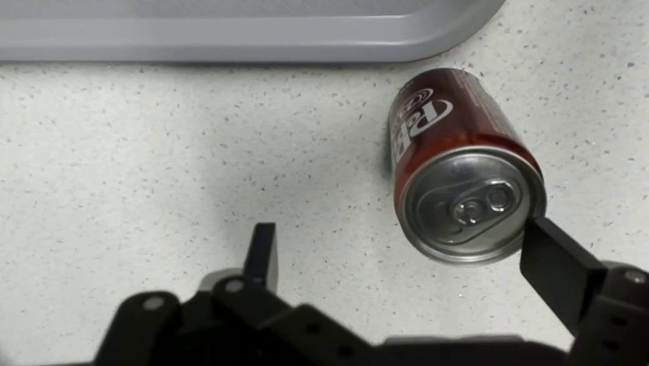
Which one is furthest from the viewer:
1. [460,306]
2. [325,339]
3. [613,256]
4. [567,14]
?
[460,306]

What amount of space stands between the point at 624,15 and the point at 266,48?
0.179 meters

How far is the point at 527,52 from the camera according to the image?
24.4 centimetres

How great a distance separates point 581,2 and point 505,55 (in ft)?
0.135

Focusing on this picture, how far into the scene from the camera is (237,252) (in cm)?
32.9

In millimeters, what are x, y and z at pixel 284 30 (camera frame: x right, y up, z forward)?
(-21, 80, 241)

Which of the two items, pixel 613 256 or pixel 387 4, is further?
pixel 613 256

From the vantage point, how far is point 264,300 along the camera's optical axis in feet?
0.345

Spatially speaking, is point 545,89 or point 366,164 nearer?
point 545,89

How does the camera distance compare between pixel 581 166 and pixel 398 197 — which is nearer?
pixel 398 197

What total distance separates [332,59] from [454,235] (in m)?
0.114

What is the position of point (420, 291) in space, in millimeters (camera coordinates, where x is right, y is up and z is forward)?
(69, -77, 328)

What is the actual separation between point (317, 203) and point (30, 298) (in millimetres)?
265

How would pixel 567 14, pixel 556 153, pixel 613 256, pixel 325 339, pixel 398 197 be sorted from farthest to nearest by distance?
pixel 613 256, pixel 556 153, pixel 567 14, pixel 398 197, pixel 325 339

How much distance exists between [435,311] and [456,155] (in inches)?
8.12

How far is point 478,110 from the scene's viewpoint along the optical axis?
0.599 ft

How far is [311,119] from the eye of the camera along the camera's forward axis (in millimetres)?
274

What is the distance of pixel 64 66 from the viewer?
273mm

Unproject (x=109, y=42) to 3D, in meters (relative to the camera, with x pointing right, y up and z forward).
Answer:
(-0.117, 0.076, 0.246)

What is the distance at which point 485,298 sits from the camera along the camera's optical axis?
1.068 feet

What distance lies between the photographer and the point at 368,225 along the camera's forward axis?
306 mm

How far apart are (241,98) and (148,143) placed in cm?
7.3

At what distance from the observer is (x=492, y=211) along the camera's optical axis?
0.169 metres
